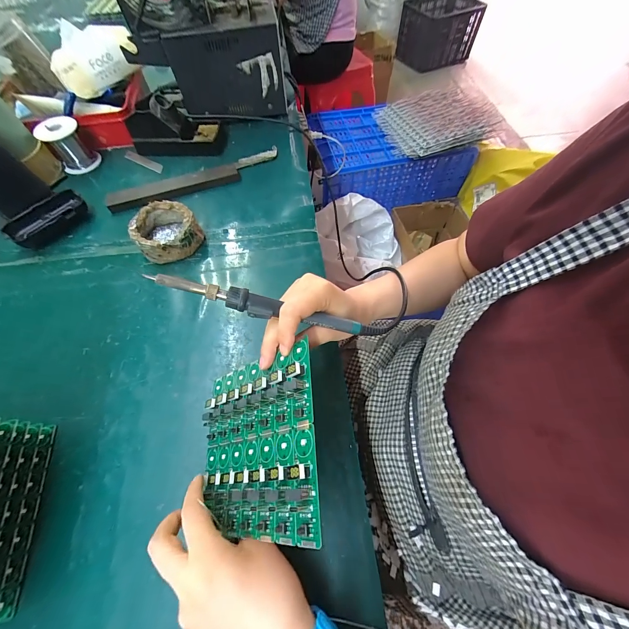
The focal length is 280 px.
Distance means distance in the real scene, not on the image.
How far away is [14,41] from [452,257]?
30.27 inches

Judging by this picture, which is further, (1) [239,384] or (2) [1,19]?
(2) [1,19]

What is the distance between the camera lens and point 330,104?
4.251 ft

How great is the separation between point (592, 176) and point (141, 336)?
0.443m

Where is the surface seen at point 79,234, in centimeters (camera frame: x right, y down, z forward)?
(-35.5, -12.0, 42.6)

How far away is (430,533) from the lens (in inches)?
10.95

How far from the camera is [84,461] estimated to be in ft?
0.926

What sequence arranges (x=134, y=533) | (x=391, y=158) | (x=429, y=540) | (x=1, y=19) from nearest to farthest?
(x=134, y=533) → (x=429, y=540) → (x=1, y=19) → (x=391, y=158)

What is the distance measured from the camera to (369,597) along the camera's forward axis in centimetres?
22.7

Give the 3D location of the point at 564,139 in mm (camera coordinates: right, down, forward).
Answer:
(1515, -1057, 1710)

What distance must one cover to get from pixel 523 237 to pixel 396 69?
230.5cm

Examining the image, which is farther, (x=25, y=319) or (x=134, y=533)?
(x=25, y=319)

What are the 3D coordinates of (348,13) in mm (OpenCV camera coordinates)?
(119, -1067, 1002)

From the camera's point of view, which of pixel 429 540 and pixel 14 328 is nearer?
pixel 429 540

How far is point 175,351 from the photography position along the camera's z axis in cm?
33.5

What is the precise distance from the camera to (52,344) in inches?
13.51

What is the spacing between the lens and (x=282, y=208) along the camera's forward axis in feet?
1.461

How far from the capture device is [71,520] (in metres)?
0.261

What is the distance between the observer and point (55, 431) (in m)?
0.297

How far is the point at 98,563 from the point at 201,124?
24.78 inches

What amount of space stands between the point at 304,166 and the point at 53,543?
0.587 m

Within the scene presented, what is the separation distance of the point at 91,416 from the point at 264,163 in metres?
0.449

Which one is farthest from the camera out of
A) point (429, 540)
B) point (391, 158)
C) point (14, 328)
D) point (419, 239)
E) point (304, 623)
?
point (419, 239)
